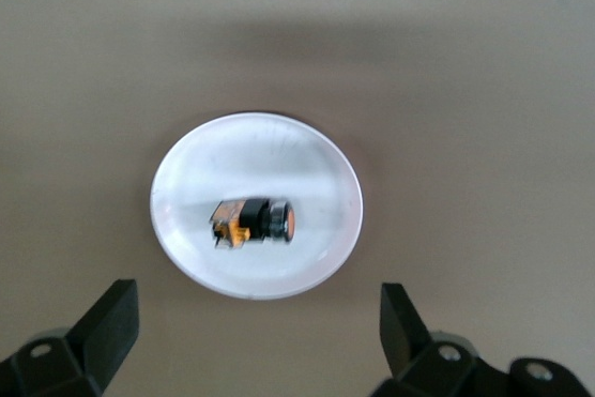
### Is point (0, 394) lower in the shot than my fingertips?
Yes

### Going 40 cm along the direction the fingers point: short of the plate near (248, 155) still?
No

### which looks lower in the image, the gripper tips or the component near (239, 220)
The gripper tips

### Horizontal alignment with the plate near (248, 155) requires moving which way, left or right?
Left

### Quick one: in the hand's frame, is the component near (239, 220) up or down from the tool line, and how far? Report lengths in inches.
1.1 in down

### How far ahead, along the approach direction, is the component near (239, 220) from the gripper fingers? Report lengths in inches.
7.2 in

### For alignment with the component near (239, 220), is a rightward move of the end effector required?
No

